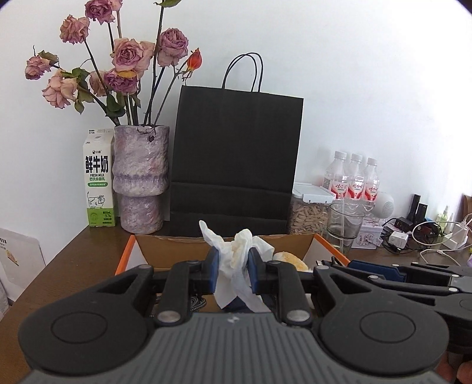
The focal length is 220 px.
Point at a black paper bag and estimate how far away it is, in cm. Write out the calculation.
Location: (236, 159)
Opposite edges: (174, 141), (297, 151)
Size in the image = √((297 - 174)² + (151 - 141)²) = 123 px
True size ≈ 24.9 cm
Distance = focal length × true size / size in the image = 220 × 24.9 / 123 = 44.5 cm
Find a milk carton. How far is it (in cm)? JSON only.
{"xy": [99, 177], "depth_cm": 43.8}
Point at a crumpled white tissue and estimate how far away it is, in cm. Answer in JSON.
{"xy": [236, 266], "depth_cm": 13.7}
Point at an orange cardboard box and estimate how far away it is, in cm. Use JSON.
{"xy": [165, 251], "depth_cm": 34.3}
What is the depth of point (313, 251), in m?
0.391
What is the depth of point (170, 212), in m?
0.455
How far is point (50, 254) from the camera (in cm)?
59.3
